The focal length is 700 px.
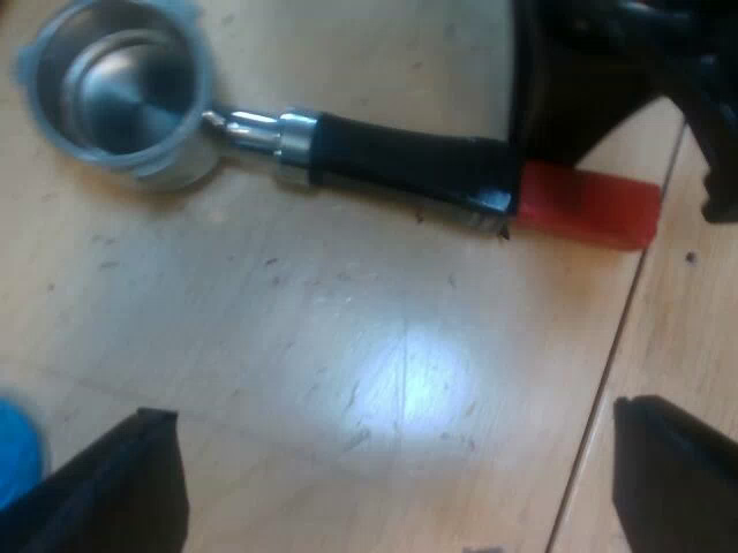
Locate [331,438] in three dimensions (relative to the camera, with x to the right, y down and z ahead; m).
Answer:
(-0.016, 0.050, 0.242)

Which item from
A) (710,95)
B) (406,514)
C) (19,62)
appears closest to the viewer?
(710,95)

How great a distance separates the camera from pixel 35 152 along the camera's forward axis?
0.839ft

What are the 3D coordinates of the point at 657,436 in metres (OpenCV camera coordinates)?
(0.041, 0.021, 0.104)

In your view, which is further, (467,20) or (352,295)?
(467,20)

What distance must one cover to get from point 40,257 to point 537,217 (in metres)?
0.175

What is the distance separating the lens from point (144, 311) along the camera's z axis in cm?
24.7

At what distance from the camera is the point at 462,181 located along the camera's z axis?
0.240 metres

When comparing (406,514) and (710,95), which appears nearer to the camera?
(710,95)

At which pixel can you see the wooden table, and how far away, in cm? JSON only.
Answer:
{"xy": [347, 347], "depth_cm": 24.8}

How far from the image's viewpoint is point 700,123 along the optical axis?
0.506ft

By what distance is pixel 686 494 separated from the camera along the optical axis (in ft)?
0.319

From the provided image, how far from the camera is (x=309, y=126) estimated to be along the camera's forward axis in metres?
0.242

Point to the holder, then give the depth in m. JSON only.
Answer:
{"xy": [392, 156], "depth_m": 0.242}

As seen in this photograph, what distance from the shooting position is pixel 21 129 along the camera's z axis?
0.843 feet

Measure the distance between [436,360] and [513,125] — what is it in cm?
8.7

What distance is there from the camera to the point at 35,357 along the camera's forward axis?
242mm

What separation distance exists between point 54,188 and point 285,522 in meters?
0.144

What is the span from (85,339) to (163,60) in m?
0.101
